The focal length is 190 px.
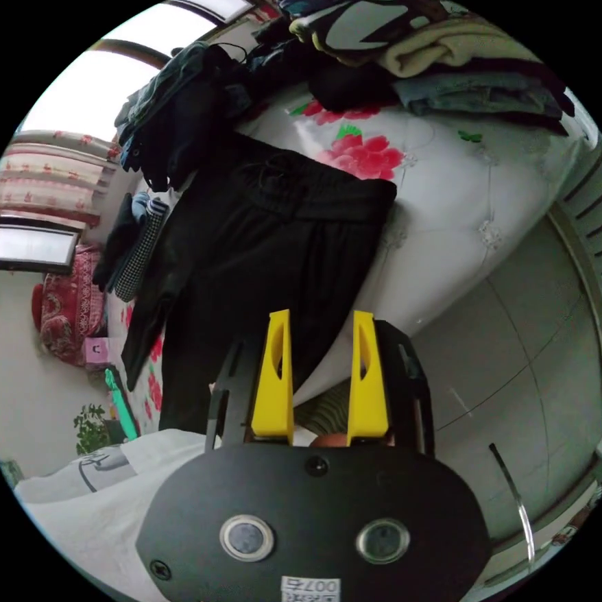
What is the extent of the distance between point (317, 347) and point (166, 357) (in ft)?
1.28

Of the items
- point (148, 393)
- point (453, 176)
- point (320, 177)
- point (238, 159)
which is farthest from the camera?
point (148, 393)

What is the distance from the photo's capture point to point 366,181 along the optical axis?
7.78 inches

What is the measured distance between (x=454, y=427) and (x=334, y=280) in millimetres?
1276

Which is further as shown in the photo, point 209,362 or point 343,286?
point 209,362

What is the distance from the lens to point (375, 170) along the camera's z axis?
0.746 feet

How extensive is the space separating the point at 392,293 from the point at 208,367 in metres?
0.34

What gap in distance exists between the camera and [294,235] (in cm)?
25.8

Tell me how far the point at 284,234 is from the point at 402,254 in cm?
16.0

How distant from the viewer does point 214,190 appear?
1.206 ft

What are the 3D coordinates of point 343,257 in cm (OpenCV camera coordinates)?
(4.9, -5.1, 21.9)

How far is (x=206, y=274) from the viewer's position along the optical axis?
34.1 centimetres

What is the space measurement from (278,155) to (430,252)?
0.932 ft

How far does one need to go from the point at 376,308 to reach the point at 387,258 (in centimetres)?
5.9

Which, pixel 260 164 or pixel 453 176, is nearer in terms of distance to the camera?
pixel 453 176

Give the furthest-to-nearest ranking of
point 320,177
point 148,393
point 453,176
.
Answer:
point 148,393, point 320,177, point 453,176

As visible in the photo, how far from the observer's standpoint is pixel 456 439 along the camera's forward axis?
723mm

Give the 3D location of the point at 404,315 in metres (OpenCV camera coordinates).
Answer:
(0.120, 0.015, 0.204)

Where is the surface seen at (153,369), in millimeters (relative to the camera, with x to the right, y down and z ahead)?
(-490, 214, 502)

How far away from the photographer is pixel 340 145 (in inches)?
10.20

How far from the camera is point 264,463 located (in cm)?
4.2

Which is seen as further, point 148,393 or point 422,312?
point 148,393

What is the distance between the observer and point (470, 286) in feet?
0.58
